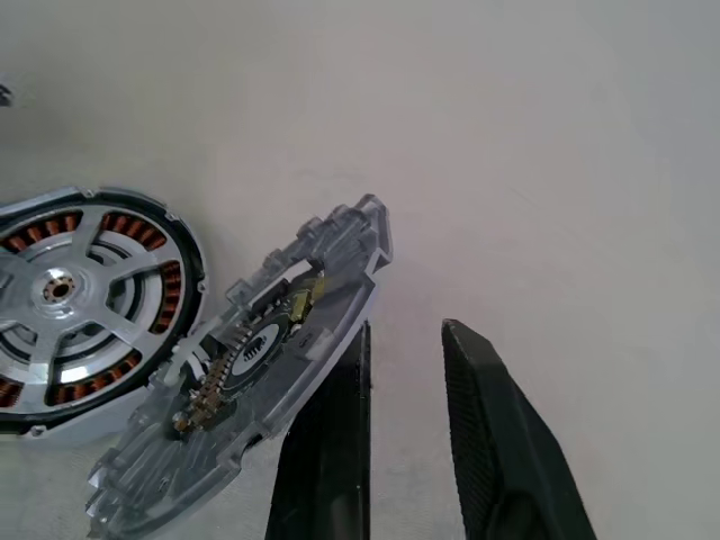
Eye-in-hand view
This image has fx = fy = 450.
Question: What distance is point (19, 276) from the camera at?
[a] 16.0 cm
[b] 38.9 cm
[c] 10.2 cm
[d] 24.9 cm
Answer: a

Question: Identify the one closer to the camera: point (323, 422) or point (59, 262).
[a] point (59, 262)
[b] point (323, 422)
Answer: b

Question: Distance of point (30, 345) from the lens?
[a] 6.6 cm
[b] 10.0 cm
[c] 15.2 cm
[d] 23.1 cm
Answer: c

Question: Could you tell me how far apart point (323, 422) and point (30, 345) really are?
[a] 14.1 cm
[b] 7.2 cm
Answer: a

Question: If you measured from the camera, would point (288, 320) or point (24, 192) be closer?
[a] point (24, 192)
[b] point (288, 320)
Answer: b

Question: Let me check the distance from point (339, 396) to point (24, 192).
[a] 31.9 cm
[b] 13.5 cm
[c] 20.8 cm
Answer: c

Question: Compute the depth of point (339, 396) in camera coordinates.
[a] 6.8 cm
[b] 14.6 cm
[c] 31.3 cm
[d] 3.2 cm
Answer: a

